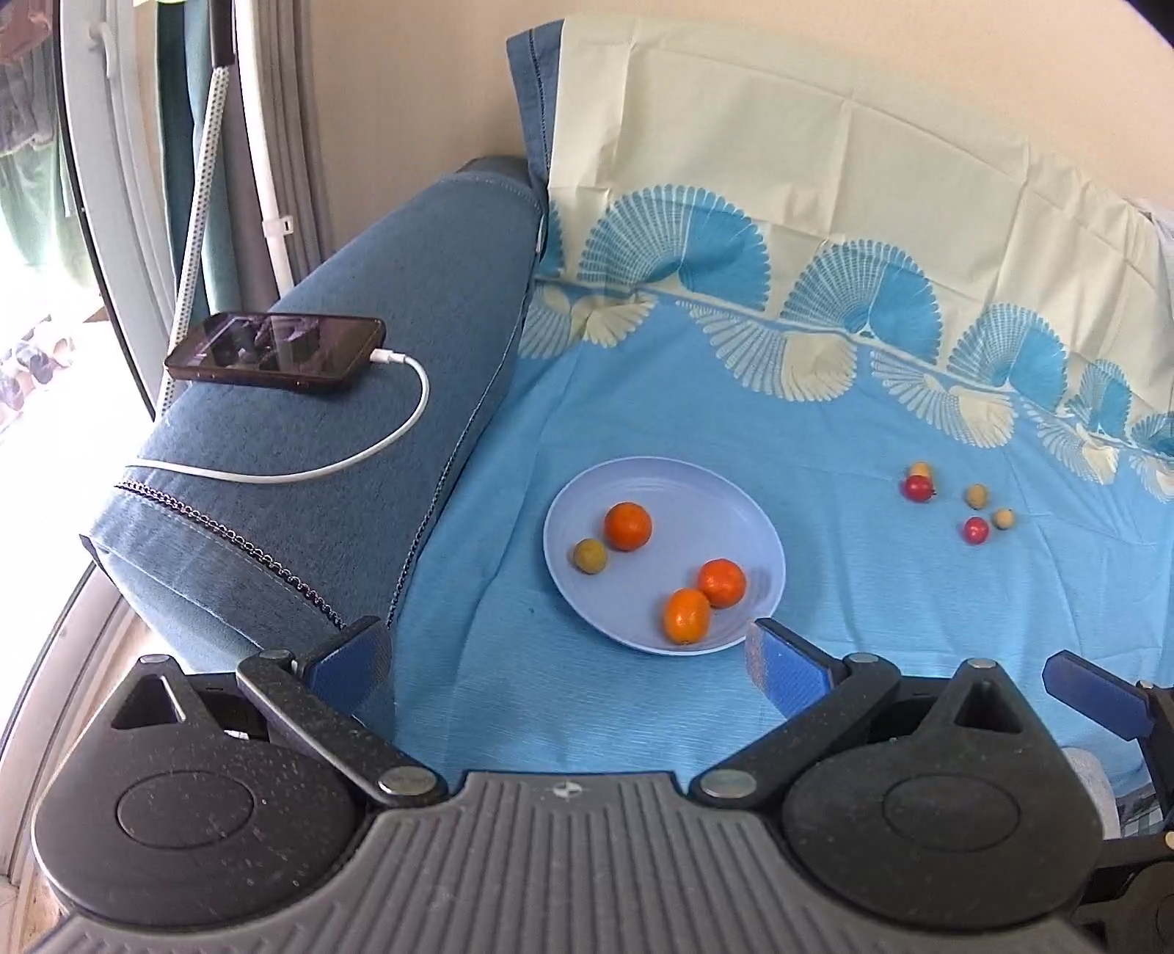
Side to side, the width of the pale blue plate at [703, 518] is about 19.6 cm.
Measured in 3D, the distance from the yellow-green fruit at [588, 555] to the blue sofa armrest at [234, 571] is 25.5 cm.
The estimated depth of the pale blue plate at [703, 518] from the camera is 46.3 cm.
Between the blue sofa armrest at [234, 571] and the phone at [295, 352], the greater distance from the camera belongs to the phone.
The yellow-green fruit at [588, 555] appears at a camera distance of 41.1 cm.
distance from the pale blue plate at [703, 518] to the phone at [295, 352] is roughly 34.7 cm
